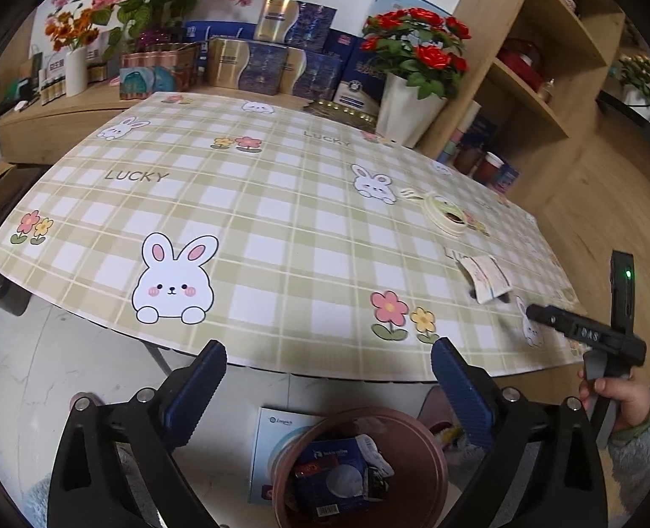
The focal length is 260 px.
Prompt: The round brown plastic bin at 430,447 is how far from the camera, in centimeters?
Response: 30.3cm.

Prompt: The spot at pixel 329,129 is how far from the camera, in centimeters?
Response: 49.8cm.

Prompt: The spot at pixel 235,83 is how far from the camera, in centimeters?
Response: 61.8cm.

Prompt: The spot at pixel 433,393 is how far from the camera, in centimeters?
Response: 69.6cm.

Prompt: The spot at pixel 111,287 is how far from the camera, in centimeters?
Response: 16.2cm.

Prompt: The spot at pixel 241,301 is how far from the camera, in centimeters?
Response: 20.0cm.

